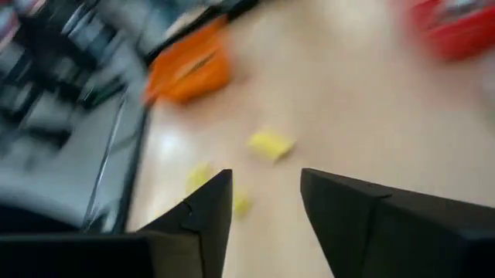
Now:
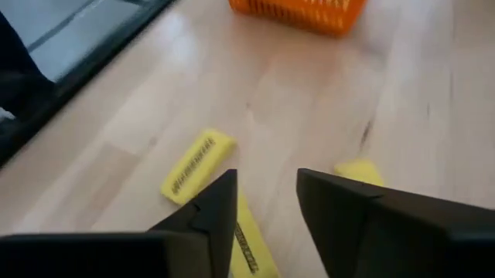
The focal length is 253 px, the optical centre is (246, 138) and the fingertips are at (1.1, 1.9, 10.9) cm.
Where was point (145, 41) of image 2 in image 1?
[144, 155]
